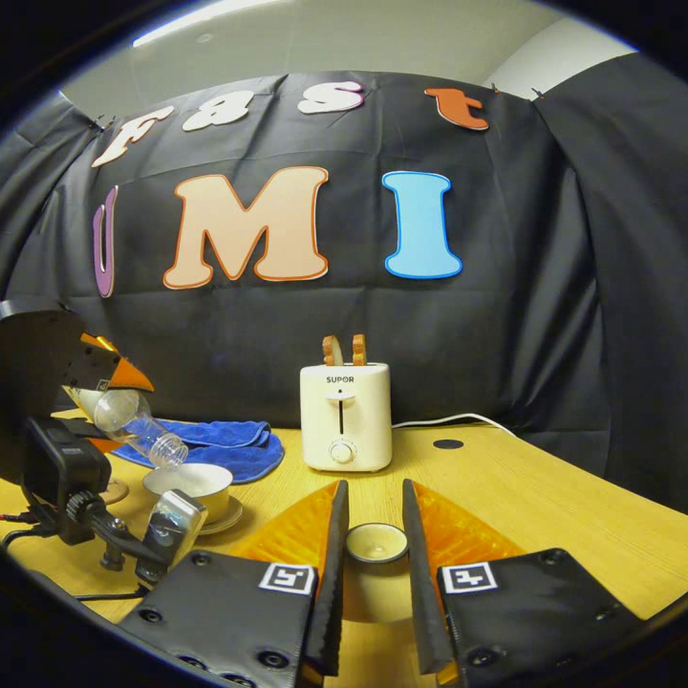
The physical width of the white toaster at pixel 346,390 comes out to 0.129 metres.
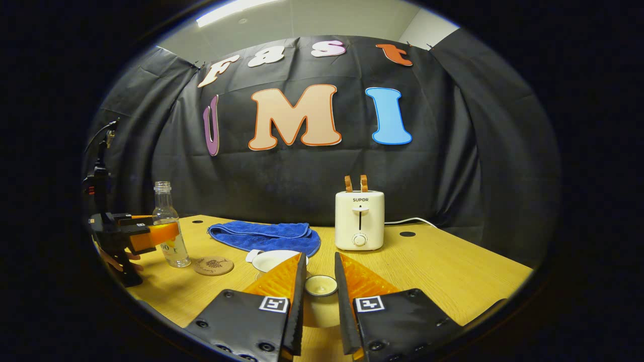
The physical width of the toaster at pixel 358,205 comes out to 0.127 metres.
